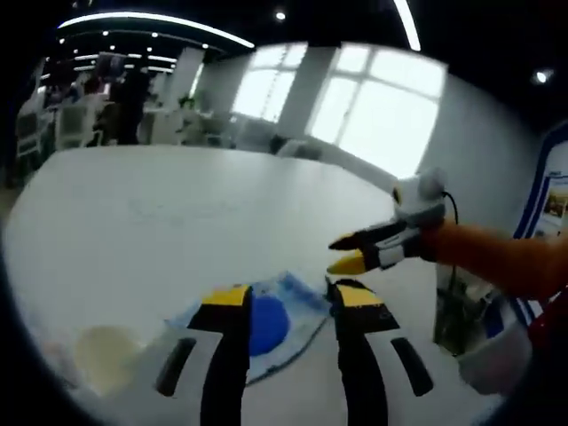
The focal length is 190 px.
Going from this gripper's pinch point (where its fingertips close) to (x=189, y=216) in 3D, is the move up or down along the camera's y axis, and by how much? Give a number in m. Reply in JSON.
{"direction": "up", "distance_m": 0.032}

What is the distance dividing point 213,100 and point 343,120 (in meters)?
4.046

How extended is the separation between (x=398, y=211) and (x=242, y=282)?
0.858ft

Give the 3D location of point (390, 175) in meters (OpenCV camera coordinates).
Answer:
(1.232, -0.413, 2.087)

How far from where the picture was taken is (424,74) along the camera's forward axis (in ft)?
4.886

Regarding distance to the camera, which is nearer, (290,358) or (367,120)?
(290,358)

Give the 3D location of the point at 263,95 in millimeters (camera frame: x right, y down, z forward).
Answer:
(-581, -2301, 3314)

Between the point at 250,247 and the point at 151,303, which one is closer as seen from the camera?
the point at 151,303

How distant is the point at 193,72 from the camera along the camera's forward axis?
373.1cm

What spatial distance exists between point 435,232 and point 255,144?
250.7 cm

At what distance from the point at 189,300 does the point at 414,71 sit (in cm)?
293.7

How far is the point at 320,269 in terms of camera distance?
370mm

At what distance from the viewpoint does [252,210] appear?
0.493 meters

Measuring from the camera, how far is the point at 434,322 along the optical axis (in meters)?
0.287

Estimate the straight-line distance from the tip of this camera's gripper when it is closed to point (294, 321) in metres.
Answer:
0.153

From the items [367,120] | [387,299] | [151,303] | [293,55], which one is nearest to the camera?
[151,303]

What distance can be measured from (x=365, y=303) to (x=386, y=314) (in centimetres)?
1.4

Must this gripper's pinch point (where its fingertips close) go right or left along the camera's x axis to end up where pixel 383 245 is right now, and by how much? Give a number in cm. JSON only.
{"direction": "right", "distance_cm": 12.0}

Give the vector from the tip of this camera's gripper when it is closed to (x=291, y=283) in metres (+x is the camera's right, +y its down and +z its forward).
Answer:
(0.002, 0.068, 0.158)

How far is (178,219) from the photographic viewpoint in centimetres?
34.4

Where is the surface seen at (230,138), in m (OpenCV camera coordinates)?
(-0.848, -0.963, 2.387)

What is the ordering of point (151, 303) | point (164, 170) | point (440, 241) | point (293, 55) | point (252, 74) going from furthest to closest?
point (252, 74) → point (293, 55) → point (164, 170) → point (440, 241) → point (151, 303)

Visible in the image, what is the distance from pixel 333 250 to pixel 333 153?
235.4 centimetres

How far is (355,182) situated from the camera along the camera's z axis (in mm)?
1515

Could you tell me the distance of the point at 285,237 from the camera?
1.424 ft

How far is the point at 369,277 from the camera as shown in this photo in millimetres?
396

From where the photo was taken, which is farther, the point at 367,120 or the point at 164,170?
the point at 367,120
